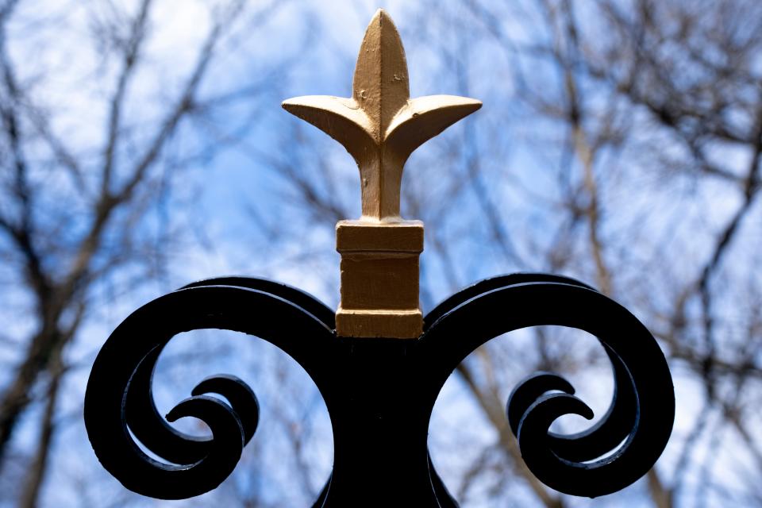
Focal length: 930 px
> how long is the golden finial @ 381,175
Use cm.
13 centimetres
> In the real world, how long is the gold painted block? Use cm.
4 centimetres
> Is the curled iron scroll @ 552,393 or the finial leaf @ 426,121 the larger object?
the curled iron scroll
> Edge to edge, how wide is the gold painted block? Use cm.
3 centimetres
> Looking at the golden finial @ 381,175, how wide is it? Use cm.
8 centimetres
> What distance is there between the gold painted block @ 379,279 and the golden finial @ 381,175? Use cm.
4 centimetres
